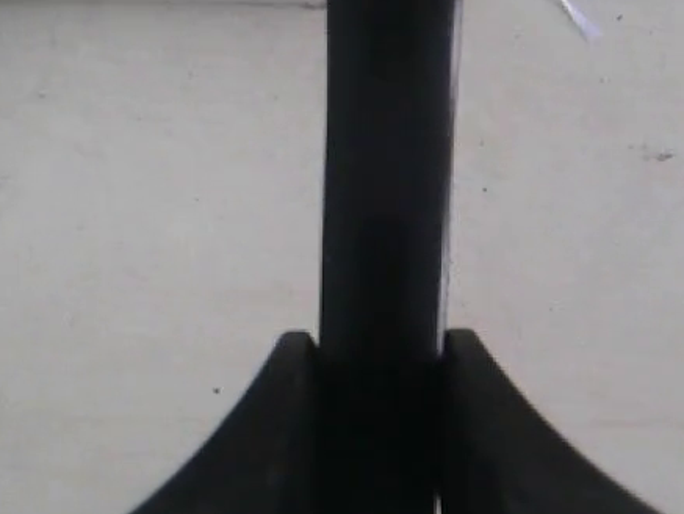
Is the distance from the camera to pixel (72, 336) greater than the distance to pixel (532, 453)?
A) No
B) Yes
B
Please give distance of pixel (97, 157) from pixel (568, 130).
A) 4.9 inches
B) 20.5 inches
C) 10.0 inches
A
Which is nearer to the camera, would you say: pixel (244, 455) or pixel (97, 157)?
A) pixel (97, 157)
B) pixel (244, 455)
B
How far apart are pixel (244, 455) and pixel (72, 336) in real space, point to point?
A) 23.1 inches
B) 11.8 inches
C) 45.3 inches
D) 6.0 inches
D
How much is the distance from pixel (80, 409) to pixel (532, 453)?
A) 6.8 inches
B) 14.3 inches
A
Say which is nearer to the lens: pixel (80, 409) or pixel (568, 130).
A) pixel (80, 409)
B) pixel (568, 130)
B
